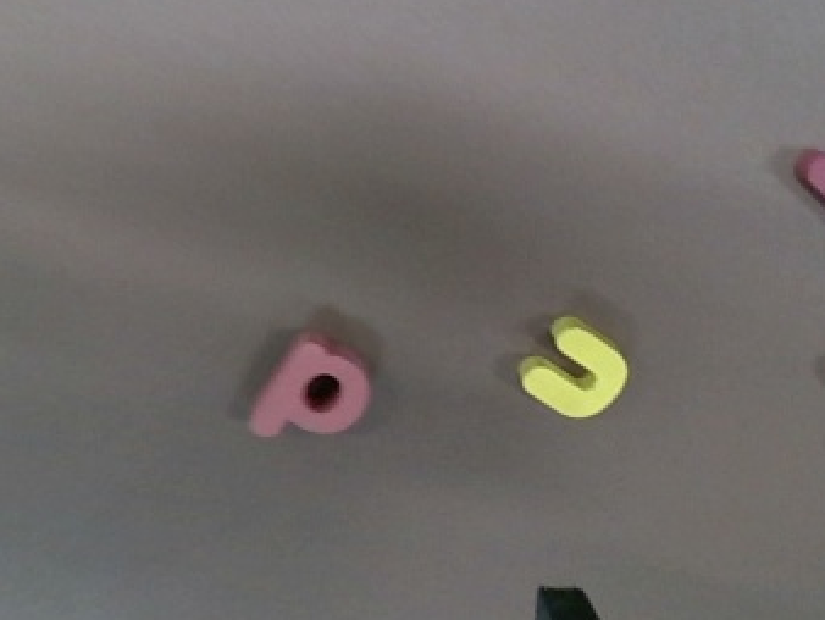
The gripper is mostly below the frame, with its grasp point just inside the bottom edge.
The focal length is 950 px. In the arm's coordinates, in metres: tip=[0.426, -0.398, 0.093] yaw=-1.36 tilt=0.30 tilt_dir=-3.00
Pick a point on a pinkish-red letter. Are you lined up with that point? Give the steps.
Pinkish-red letter: pixel (306, 382)
Going straight down, the gripper lands at: (286, 337)
Offset right in the image ≈ 0.005 m
Offset up in the image ≈ -0.011 m
Image right, in the arm's axes = (cos(yaw), sin(yaw)) = (cos(-1.36), sin(-1.36)) = (0.209, -0.978)
Image up, in the arm's axes = (-sin(yaw), cos(yaw)) = (0.978, 0.209)
Move = offset right · image right + offset up · image up = 0.005 · (0.209, -0.978) + (-0.011) · (0.978, 0.209) = (-0.010, -0.007) m
Goal = tip + move = (0.426, -0.398) + (-0.010, -0.007) = (0.416, -0.405) m
Distance to move = √((-0.010)² + (-0.007)²) = 0.012 m
Lined up (within 0.02 m)? 0.012 < 0.02, so yes
